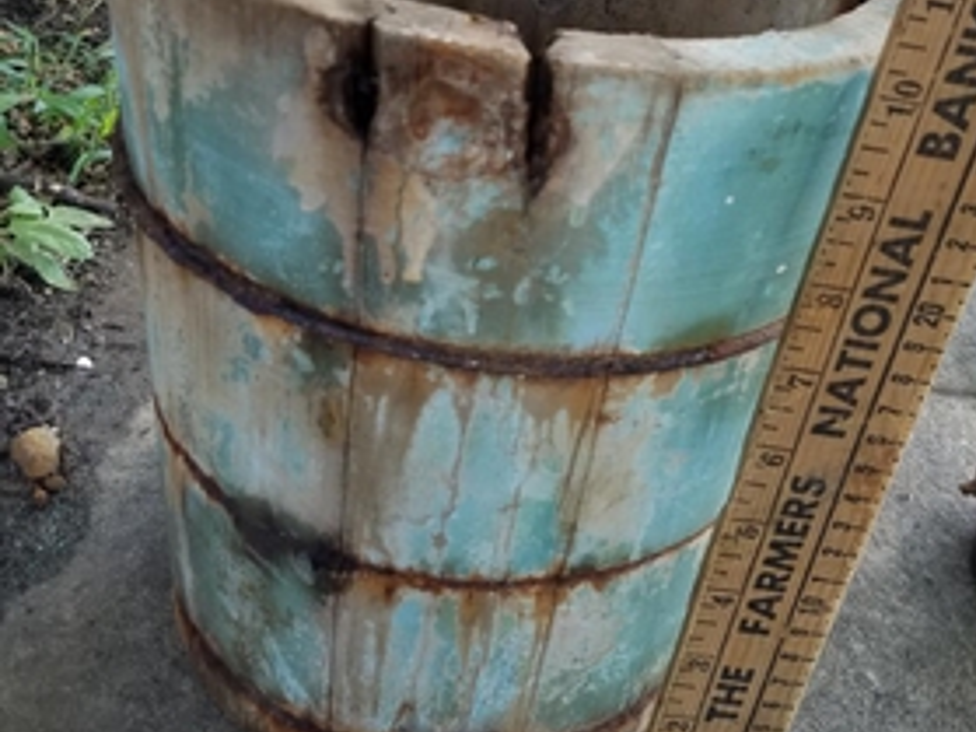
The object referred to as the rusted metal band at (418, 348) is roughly 23.2 centimeters long.
